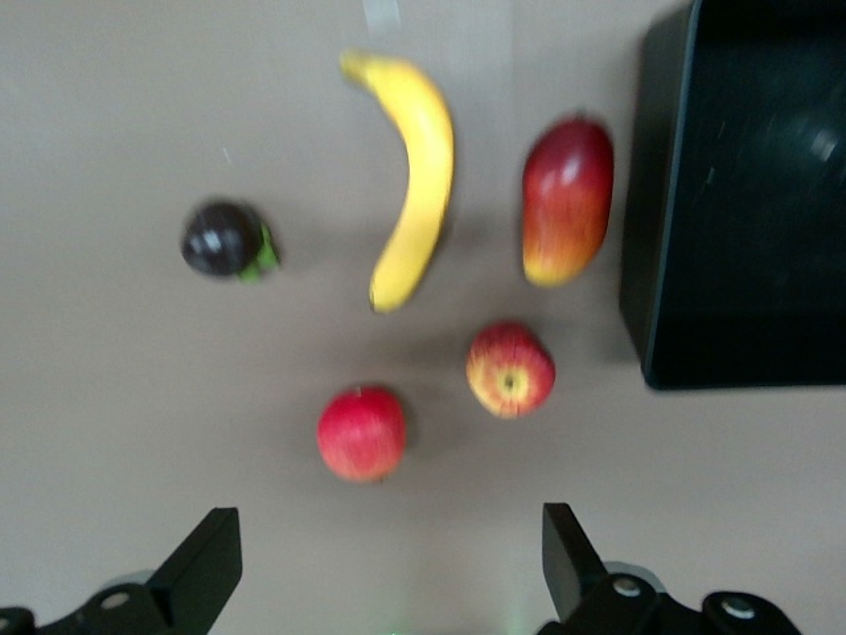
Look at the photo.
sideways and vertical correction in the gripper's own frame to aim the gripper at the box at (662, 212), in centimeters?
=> Move 14.9cm right and 11.5cm up.
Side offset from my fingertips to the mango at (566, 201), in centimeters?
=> It comes to 10.4cm right.
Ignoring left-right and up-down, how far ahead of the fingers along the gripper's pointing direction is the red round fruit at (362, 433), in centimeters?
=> 25.1cm more.
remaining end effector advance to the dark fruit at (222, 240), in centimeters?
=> About 22.2cm.
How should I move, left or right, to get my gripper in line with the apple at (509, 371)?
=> Right for the apple at (509, 371).
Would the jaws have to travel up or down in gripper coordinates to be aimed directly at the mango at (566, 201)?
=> You'd move up.
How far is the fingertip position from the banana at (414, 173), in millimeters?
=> I'd put it at 264mm.
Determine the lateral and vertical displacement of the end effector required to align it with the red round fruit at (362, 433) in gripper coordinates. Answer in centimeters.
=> Move 4.3cm left and 5.0cm down.
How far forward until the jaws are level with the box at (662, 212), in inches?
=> Approx. 5.8in.
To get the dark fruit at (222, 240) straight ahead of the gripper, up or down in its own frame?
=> Move up.
